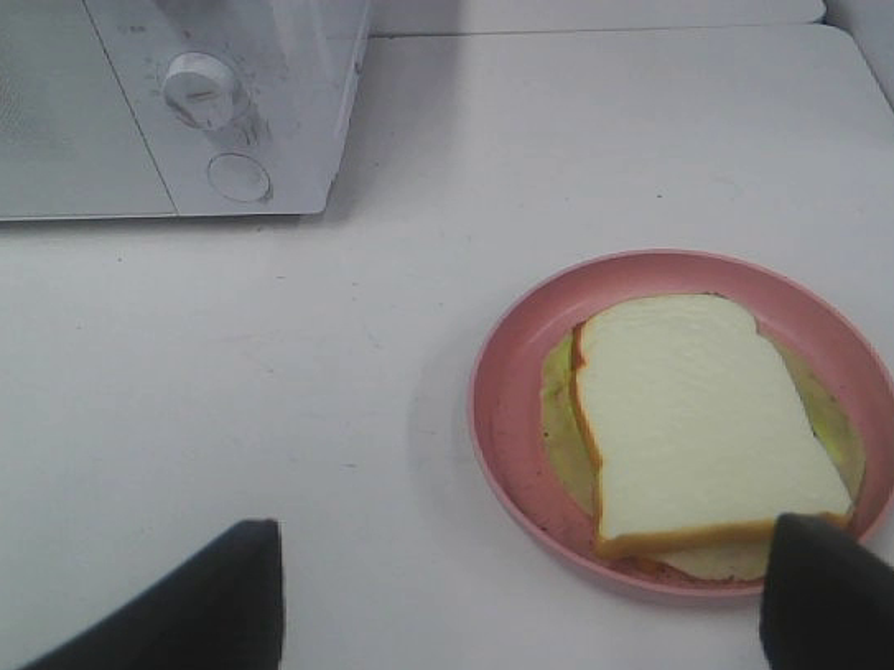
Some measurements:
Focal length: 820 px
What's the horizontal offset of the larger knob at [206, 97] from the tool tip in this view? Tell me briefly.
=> 16.0 centimeters to the left, more or less.
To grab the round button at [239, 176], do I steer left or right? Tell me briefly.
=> Left, no doubt.
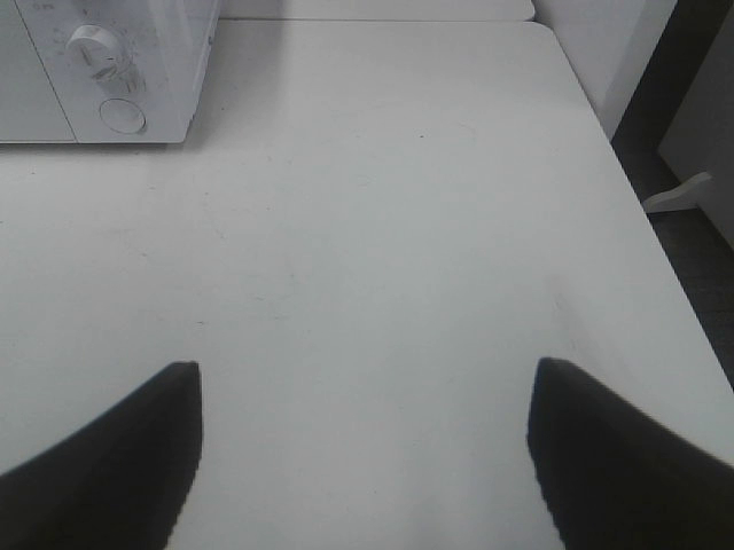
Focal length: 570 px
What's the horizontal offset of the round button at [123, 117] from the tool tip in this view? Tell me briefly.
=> 19.7 centimeters to the left, more or less.
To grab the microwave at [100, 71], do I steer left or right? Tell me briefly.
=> Left, no doubt.
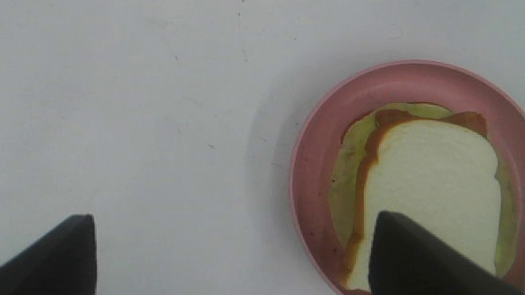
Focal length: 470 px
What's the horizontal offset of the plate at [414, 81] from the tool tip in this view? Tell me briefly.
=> 15.5 centimeters to the right, more or less.
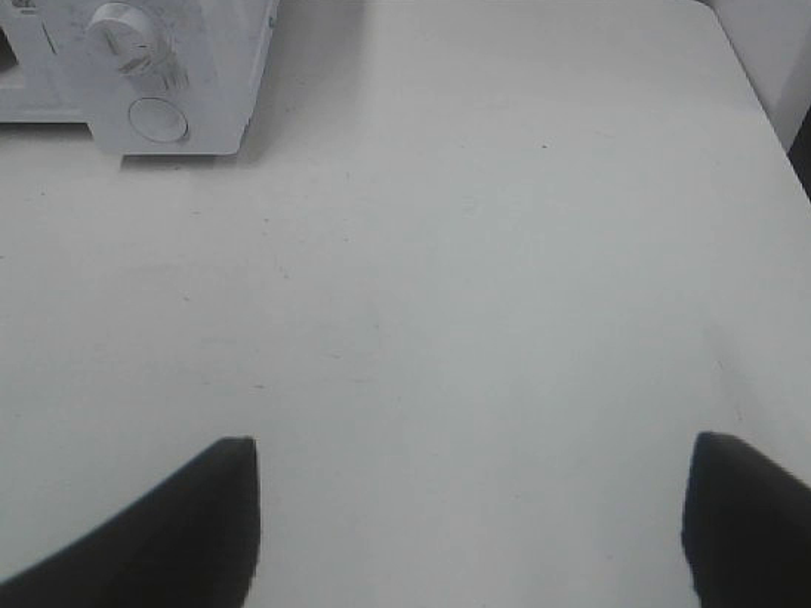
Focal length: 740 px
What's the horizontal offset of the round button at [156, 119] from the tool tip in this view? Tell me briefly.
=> 19.8 centimeters to the left, more or less.
